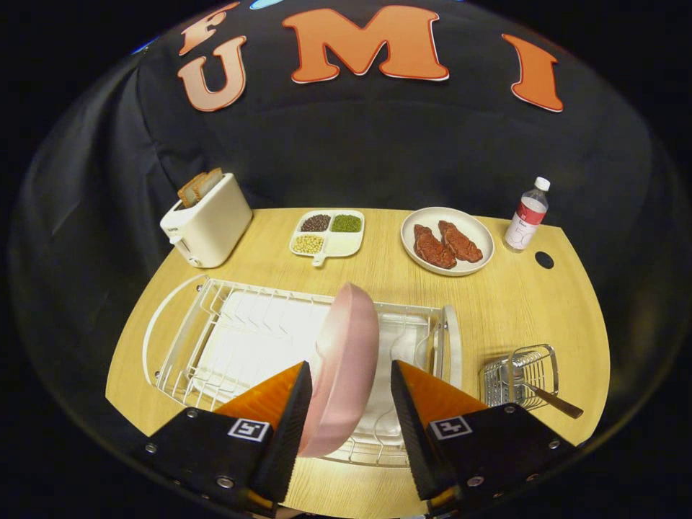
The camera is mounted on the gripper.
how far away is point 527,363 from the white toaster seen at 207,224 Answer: about 60.3 cm
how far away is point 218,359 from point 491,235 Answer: about 61.2 cm
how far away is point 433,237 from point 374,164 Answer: about 26.6 cm
